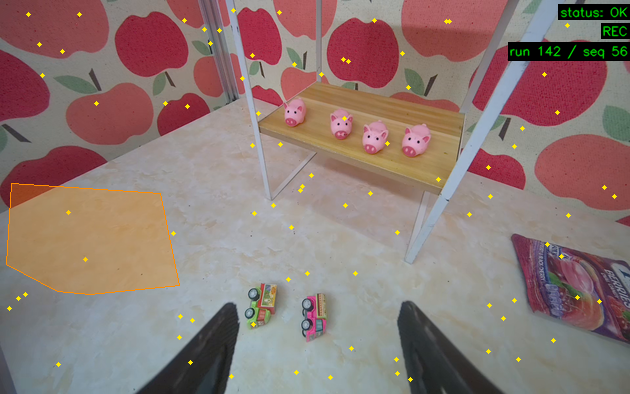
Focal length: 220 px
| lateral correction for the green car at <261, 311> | Left |
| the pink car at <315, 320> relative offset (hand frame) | Left by 0.1 cm, down by 18.2 cm, forward by 11.8 cm |
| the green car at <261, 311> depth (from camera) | 29.1 cm |
